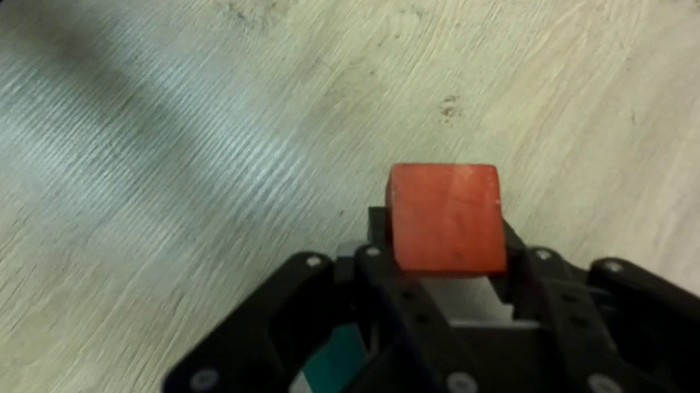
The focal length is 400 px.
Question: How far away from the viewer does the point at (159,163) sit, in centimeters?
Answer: 28.0 centimeters.

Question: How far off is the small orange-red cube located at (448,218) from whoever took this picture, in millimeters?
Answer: 140 millimeters.

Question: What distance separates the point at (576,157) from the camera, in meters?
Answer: 0.317 meters.

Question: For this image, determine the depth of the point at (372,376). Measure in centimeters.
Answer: 8.2 centimeters.

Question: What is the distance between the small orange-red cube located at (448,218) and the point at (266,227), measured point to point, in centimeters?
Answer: 17.2 centimeters.

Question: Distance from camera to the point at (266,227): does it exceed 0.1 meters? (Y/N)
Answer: Y.

